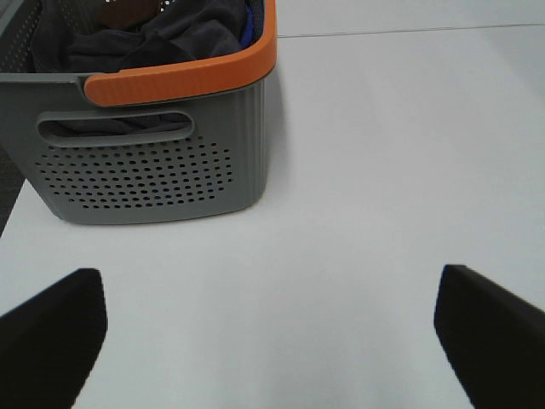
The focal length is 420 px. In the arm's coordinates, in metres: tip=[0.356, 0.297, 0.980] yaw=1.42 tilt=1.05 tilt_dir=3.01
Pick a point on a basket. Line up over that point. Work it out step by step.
Basket: pixel (153, 162)
Going straight down, the gripper lands: below the image
Gap right in the image ~ -0.104 m
Gap up in the image ~ 0.198 m
Image right, in the arm's axes = (cos(yaw), sin(yaw)) = (cos(1.42), sin(1.42)) = (0.150, 0.989)
Image up, in the arm's axes = (-sin(yaw), cos(yaw)) = (-0.989, 0.150)
Move = gap right * image right + gap up * image up = -0.104 * (0.150, 0.989) + 0.198 * (-0.989, 0.150) = (-0.211, -0.073) m
Target = tip + move = (0.356, 0.297) + (-0.211, -0.073) = (0.145, 0.224) m
Length of the move = sqrt((-0.211)**2 + (-0.073)**2) = 0.223 m
Already lined up (within 0.02 m)? 0.223 >= 0.02, so no
